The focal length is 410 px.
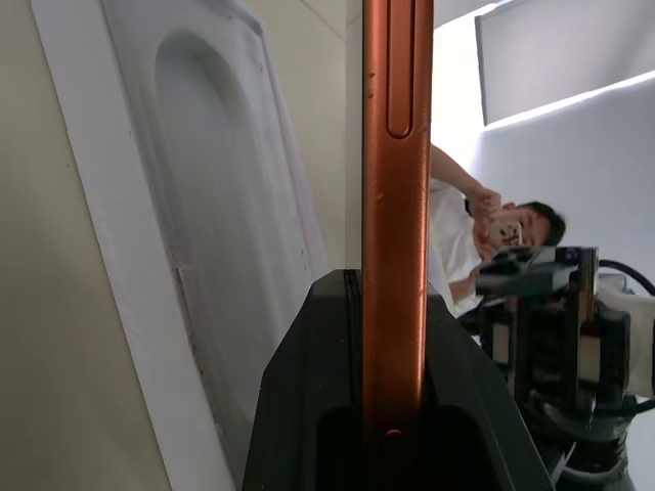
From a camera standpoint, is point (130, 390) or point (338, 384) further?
point (130, 390)

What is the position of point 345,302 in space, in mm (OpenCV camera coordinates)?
(3, 10, 75)

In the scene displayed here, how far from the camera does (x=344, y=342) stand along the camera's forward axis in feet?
0.222

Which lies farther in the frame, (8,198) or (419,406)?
(8,198)

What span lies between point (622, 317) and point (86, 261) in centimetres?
20.1

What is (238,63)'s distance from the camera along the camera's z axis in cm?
19.0

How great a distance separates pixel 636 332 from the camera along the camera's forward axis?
0.176 meters

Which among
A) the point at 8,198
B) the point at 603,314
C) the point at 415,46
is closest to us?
the point at 415,46

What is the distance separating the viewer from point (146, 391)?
0.106 m

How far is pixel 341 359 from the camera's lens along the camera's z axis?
64mm

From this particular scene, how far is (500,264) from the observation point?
178mm

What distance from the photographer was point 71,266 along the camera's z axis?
0.098 m

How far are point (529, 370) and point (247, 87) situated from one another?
0.192m

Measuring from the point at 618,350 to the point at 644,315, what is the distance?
23 millimetres

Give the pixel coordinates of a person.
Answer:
(481, 235)

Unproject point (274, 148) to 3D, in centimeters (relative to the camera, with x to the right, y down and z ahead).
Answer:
(-2.7, -5.2, 20.9)

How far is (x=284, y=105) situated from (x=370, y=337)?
19.7cm

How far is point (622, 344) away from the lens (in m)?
0.167
